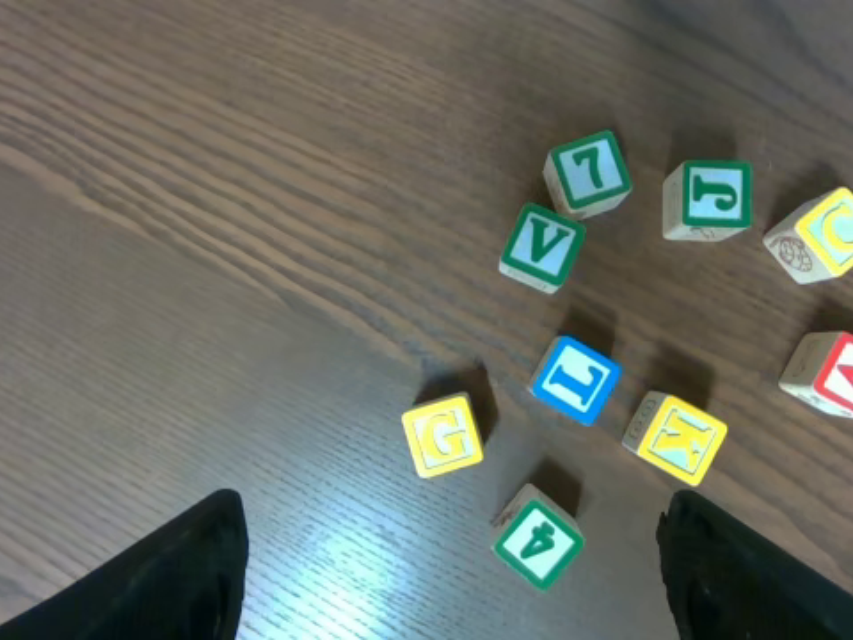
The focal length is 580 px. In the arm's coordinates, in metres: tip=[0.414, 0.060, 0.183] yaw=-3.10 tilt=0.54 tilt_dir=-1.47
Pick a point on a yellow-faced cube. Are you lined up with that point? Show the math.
Yellow-faced cube: at (441, 432)
Where the gripper would land: (458, 428)
Offset right in the picture ≈ -0.007 m
Offset up in the picture ≈ -0.002 m
Picture right, in the arm's axes = (cos(yaw), sin(yaw)) = (cos(-3.10), sin(-3.10)) = (-0.999, -0.042)
Picture up, in the arm's axes = (-sin(yaw), cos(yaw)) = (0.042, -0.999)
Move = offset right · picture right + offset up · picture up = -0.007 · (-0.999, -0.042) + (-0.002) · (0.042, -0.999) = (0.007, 0.002) m
Target = tip + move = (0.414, 0.060) + (0.007, 0.002) = (0.421, 0.062) m
Length of the move = √(0.007² + 0.002²) = 0.007 m
Lined up (within 0.02 m)? 0.007 < 0.02, so yes
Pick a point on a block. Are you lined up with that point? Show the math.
Block: at (676, 436)
Where the gripper would land: (458, 428)
Offset right in the picture ≈ 0.095 m
Offset up in the picture ≈ -0.003 m
Picture right, in the arm's axes = (cos(yaw), sin(yaw)) = (cos(-3.10), sin(-3.10)) = (-0.999, -0.042)
Picture up, in the arm's axes = (-sin(yaw), cos(yaw)) = (0.042, -0.999)
Move = offset right · picture right + offset up · picture up = 0.095 · (-0.999, -0.042) + (-0.003) · (0.042, -0.999) = (-0.095, -0.001) m
Target = tip + move = (0.414, 0.060) + (-0.095, -0.001) = (0.319, 0.059) m
Length of the move = √((-0.095)² + (-0.001)²) = 0.095 m
Lined up (within 0.02 m)? 0.095 ≥ 0.02, so no
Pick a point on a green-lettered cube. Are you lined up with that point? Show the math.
Green-lettered cube: at (706, 192)
Where the gripper would land: (458, 428)
Offset right in the picture ≈ 0.109 m
Offset up in the picture ≈ 0.105 m
Picture right, in the arm's axes = (cos(yaw), sin(yaw)) = (cos(-3.10), sin(-3.10)) = (-0.999, -0.042)
Picture up, in the arm's axes = (-sin(yaw), cos(yaw)) = (0.042, -0.999)
Move = offset right · picture right + offset up · picture up = 0.109 · (-0.999, -0.042) + 0.105 · (0.042, -0.999) = (-0.104, -0.109) m
Target = tip + move = (0.414, 0.060) + (-0.104, -0.109) = (0.310, -0.049) m
Length of the move = √((-0.104)² + (-0.109)²) = 0.151 m
Lined up (within 0.02 m)? 0.151 ≥ 0.02, so no
